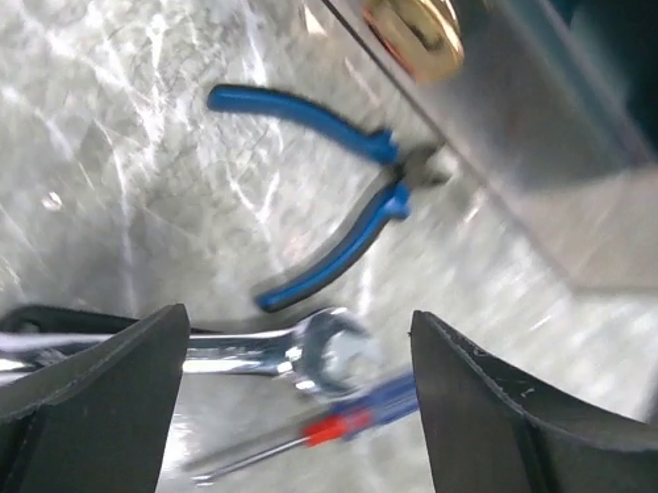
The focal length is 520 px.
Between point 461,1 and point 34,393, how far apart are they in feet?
0.95

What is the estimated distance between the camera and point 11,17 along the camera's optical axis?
0.23 meters

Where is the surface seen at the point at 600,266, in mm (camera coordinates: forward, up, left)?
(428, -16, -225)

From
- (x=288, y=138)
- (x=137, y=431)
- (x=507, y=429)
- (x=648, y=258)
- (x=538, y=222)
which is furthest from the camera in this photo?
(x=648, y=258)

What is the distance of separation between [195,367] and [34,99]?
0.465 ft

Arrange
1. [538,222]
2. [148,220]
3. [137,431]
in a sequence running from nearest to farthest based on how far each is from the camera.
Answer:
1. [137,431]
2. [148,220]
3. [538,222]

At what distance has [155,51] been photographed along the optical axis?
25.7 cm

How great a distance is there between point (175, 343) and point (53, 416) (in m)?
0.06

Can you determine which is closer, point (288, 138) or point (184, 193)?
point (184, 193)

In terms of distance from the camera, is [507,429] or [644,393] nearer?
[507,429]

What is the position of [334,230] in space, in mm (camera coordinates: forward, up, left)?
(301, 9, -3)

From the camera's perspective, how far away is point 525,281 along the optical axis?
38.0cm

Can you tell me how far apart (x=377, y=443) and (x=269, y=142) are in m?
0.18

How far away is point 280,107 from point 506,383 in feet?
0.70

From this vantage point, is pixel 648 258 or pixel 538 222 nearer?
pixel 538 222

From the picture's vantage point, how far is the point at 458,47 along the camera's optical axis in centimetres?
17.6

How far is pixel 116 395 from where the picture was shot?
9.7cm

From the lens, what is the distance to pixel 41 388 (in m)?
0.08

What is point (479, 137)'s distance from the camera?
0.37 meters

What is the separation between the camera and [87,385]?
8.6 centimetres

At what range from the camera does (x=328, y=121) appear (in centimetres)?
28.6

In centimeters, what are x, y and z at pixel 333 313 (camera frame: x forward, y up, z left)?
(28.0, -3.7, -0.2)

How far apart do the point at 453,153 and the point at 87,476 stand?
313 millimetres
